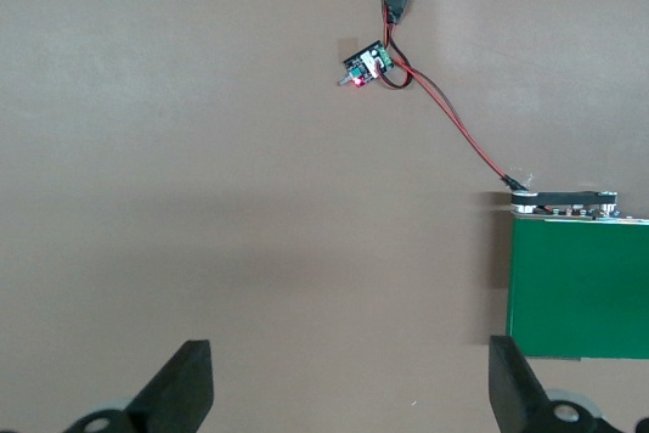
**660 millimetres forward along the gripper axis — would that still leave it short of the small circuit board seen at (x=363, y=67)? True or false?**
False.

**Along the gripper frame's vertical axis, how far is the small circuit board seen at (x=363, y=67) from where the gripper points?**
147 millimetres up.

